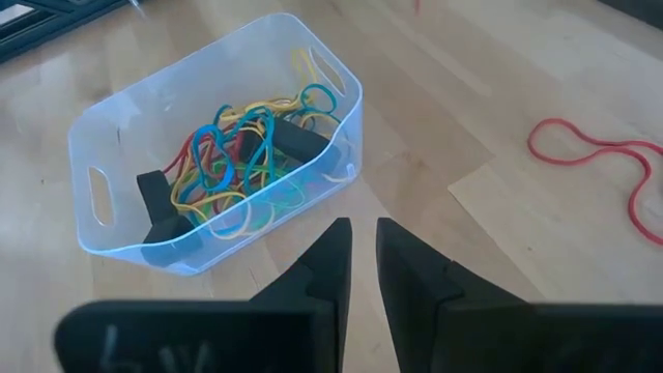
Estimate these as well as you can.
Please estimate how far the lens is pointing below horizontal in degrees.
~57°.
